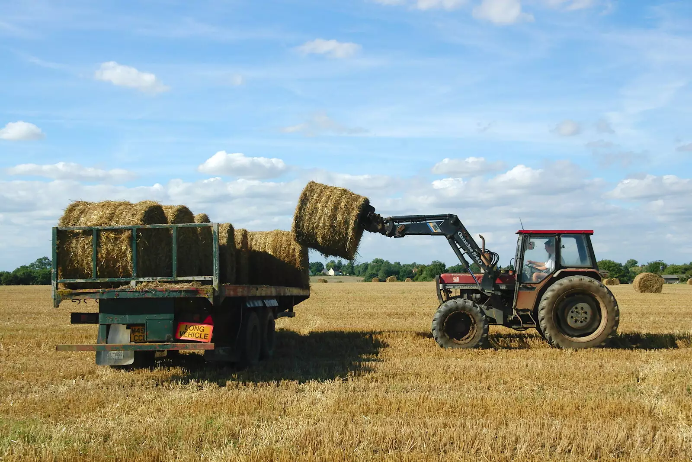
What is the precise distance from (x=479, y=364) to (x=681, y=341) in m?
4.89

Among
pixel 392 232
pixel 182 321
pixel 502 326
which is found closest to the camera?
pixel 182 321

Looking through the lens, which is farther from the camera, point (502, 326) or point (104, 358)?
point (502, 326)

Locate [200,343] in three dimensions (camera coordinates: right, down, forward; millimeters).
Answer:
(-1861, 1432, 8219)

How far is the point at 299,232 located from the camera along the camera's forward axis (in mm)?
10750

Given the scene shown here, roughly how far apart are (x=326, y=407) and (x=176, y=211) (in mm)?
3997

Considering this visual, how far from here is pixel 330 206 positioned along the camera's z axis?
10547 millimetres

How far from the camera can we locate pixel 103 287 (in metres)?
8.46

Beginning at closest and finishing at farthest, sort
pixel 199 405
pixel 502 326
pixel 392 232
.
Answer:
pixel 199 405
pixel 392 232
pixel 502 326

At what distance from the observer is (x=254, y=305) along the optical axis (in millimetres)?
9438

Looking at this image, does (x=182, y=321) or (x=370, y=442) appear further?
(x=182, y=321)

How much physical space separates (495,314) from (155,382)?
618 cm

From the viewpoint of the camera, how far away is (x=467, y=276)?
39.2 feet

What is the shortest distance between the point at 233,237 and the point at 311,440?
5298 mm

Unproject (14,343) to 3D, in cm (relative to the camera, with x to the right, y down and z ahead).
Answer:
(-637, 216, 1234)

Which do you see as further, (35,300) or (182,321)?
(35,300)

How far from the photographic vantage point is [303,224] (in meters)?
10.6

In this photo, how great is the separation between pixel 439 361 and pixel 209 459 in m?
5.31

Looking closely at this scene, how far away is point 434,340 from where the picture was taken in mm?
12141

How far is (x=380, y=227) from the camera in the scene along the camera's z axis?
37.2ft

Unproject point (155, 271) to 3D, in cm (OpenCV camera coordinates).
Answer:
(-250, 53, 842)

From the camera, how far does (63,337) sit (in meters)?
13.1

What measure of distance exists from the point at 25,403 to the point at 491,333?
9153 millimetres
